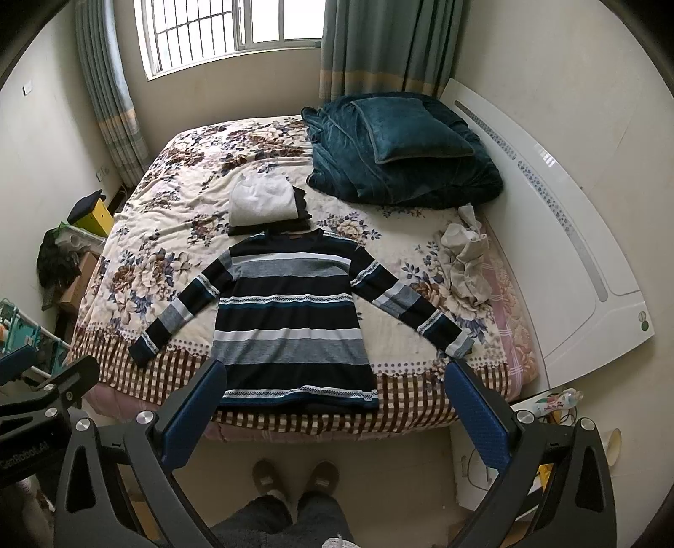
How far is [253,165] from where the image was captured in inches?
50.02

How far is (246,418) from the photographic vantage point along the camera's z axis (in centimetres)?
66.5

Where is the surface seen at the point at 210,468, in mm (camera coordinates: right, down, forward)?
(-616, 903, 946)

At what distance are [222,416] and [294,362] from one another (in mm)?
283

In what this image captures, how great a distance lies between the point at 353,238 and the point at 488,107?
119.1 centimetres

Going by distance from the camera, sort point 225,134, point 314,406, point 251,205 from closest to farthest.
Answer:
1. point 314,406
2. point 251,205
3. point 225,134

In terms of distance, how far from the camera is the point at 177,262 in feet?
3.022

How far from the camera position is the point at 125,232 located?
1020 millimetres

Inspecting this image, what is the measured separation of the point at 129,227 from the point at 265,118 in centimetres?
122.4

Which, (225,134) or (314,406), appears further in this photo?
(225,134)

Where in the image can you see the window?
[236, 30]

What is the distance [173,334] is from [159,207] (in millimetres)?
768

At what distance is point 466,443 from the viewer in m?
0.948

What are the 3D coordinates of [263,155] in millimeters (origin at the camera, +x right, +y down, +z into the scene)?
(-407, -748, 1311)

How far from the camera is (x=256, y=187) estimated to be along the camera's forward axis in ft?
3.437

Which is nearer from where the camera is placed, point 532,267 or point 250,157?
point 532,267

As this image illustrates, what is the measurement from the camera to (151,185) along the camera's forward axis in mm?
1231

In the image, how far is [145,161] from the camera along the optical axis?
179.2 centimetres
